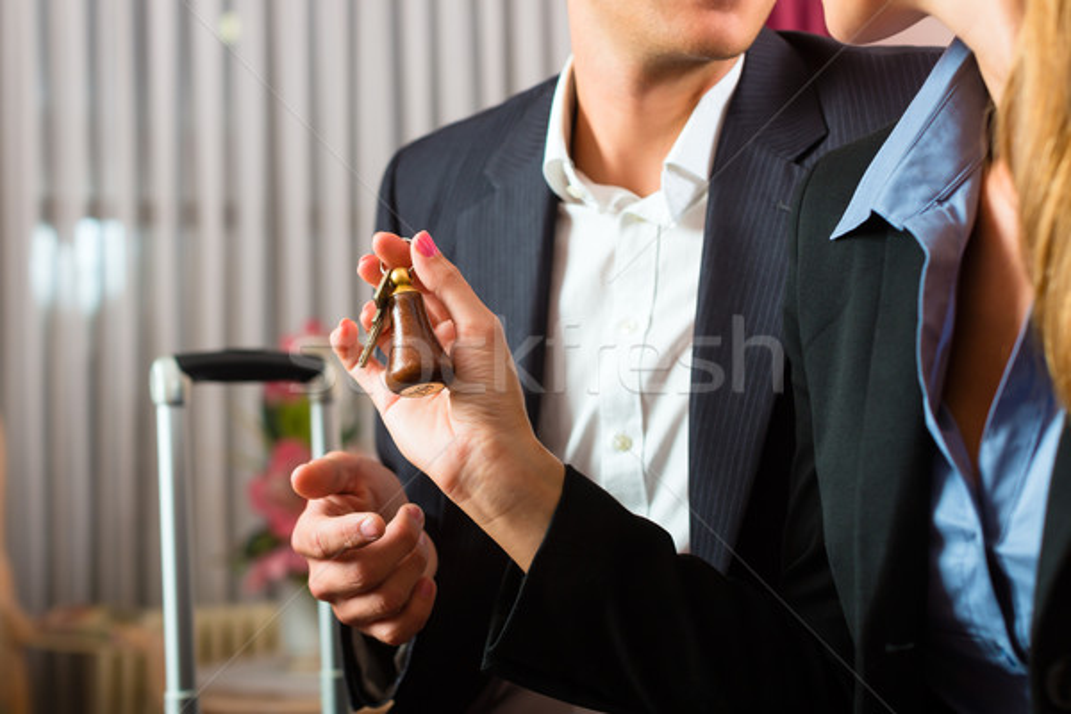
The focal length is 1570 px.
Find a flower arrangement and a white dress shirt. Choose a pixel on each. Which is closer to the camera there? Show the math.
Flower arrangement: at (275, 473), depth ≈ 242.7 cm
White dress shirt: at (627, 316), depth ≈ 123.1 cm
Compare the depths: 123.1 < 242.7
Answer: white dress shirt
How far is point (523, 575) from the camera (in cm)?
103.8
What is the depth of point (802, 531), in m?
1.105
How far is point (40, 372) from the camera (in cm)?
278.0
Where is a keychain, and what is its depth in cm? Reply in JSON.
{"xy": [407, 338], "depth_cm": 92.0}
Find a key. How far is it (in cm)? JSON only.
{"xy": [377, 318], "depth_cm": 95.2}
